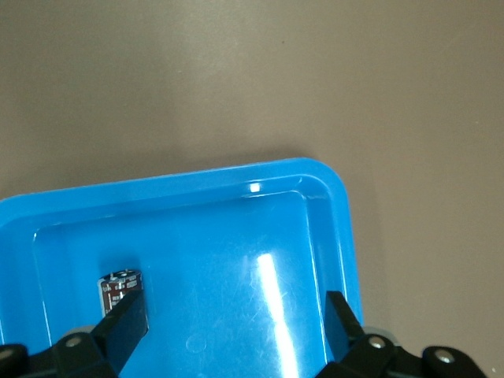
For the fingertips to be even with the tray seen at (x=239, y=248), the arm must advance 8.6 cm.
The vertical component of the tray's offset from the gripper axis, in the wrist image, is 0.9 cm up.
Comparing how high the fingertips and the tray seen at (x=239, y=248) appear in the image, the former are lower.
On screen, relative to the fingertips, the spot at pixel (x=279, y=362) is lower.
